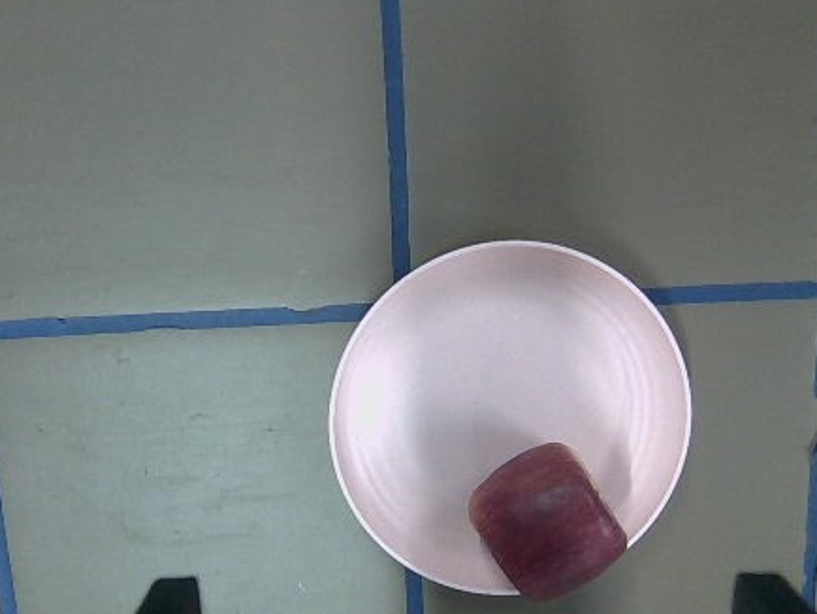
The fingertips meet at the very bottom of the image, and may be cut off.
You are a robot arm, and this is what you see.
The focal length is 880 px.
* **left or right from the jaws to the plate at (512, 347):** right
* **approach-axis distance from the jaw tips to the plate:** 33.6 cm
